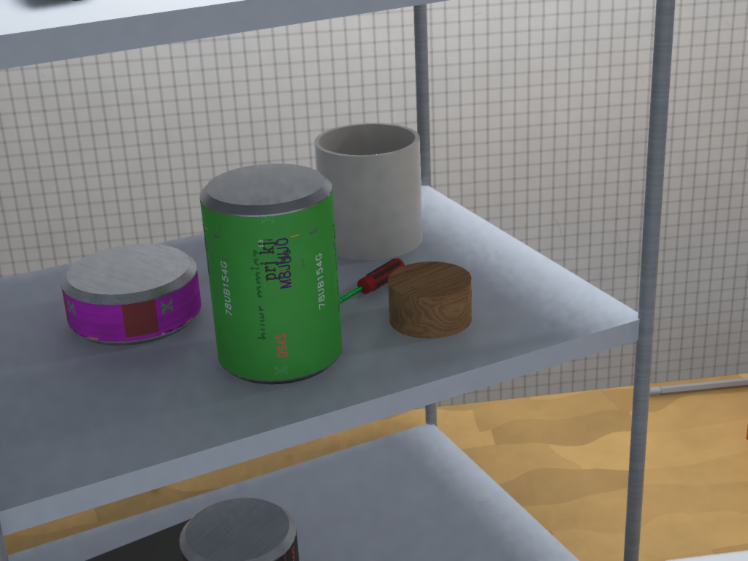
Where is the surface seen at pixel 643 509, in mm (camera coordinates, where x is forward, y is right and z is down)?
(942, 218, 185)

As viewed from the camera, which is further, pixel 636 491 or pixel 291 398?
pixel 636 491

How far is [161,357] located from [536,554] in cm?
34.2

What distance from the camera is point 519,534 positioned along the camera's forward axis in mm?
898

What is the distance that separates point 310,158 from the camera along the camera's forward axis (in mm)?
1247

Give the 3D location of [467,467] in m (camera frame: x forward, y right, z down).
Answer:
(0.982, 0.079, 0.157)

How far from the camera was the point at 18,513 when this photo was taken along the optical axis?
1.883 ft

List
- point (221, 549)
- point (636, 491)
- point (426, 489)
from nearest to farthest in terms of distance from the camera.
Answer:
point (221, 549), point (636, 491), point (426, 489)

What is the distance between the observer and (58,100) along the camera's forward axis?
3.891 feet

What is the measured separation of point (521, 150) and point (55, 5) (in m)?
0.799

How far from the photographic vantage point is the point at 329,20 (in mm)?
1188

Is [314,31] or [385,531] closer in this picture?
[385,531]

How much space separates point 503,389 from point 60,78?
62.0 centimetres

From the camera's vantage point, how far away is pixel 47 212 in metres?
1.234

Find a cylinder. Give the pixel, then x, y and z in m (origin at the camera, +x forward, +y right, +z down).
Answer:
(429, 299), at (0.699, 0.033, 0.012)

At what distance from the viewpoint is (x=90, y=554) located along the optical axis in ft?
2.949

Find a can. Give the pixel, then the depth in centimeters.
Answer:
(272,272), 63.4 centimeters

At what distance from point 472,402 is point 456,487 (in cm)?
45.0

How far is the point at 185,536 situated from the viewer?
2.411 ft
